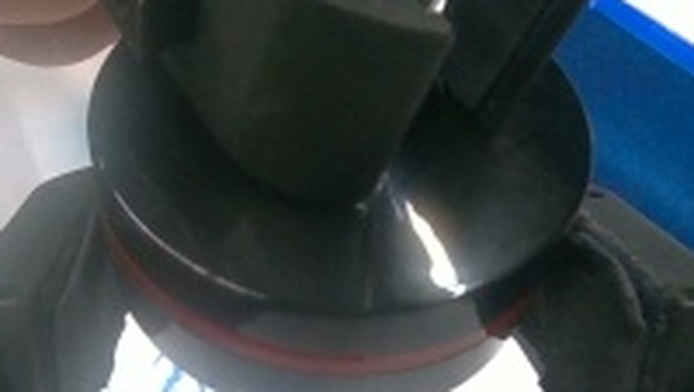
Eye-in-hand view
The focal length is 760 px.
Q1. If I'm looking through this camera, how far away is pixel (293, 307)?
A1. 7.2 cm

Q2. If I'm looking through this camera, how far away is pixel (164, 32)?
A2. 6.3 cm

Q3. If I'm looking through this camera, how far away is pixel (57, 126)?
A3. 24.6 cm

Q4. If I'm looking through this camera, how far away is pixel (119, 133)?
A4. 8.0 cm

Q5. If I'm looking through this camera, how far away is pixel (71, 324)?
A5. 7.4 cm

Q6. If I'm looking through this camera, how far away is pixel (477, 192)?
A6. 8.3 cm

